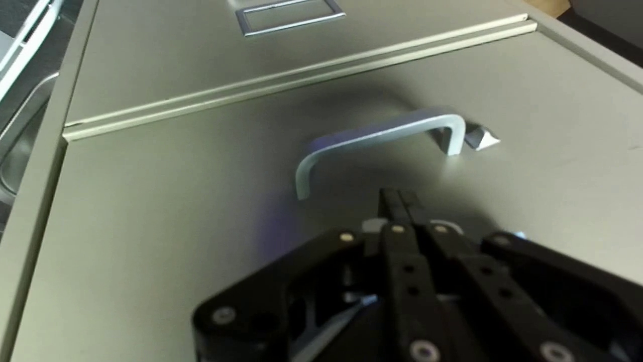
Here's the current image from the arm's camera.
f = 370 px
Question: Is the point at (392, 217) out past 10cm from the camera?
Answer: Yes.

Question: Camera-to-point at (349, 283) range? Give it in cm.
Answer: Approx. 12.3cm.

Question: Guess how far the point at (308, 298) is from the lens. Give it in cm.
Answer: Approx. 10.6cm.

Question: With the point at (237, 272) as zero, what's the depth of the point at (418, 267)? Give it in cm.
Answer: Approx. -18.1cm.

